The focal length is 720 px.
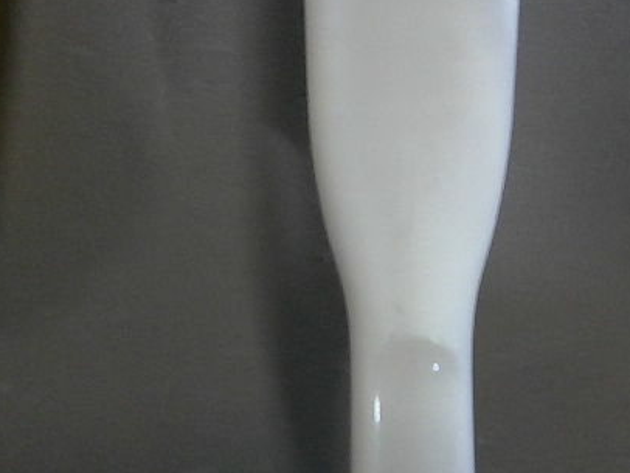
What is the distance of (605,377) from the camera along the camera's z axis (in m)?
0.258

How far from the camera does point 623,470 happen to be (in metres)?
0.270

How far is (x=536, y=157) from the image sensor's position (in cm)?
23.2

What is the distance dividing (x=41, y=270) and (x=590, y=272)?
0.593 ft

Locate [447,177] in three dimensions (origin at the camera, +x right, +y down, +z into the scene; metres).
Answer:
(0.023, -0.010, 0.121)

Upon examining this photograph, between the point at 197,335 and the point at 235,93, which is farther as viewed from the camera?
the point at 197,335

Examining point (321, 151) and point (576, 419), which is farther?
point (576, 419)

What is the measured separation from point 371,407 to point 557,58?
0.479 ft

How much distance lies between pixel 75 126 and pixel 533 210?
148 millimetres

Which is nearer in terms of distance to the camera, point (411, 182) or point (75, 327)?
point (411, 182)

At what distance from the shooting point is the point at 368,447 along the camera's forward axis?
126 millimetres

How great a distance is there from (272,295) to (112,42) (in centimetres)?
9.3

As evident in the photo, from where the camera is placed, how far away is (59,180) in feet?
0.720

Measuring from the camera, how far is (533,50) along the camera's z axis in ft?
0.725

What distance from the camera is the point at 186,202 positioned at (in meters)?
0.225

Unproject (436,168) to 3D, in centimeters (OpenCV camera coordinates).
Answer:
(2.1, -1.2, 12.1)

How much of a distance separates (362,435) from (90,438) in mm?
148

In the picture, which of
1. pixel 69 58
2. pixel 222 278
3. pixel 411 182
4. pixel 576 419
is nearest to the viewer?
pixel 411 182

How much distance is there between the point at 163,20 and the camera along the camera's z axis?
0.684ft

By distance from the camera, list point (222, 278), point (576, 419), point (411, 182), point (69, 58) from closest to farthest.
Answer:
1. point (411, 182)
2. point (69, 58)
3. point (222, 278)
4. point (576, 419)

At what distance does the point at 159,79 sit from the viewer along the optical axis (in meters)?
0.213

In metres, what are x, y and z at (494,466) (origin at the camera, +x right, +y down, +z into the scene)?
(0.065, 0.083, 0.265)

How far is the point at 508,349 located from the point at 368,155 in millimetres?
152
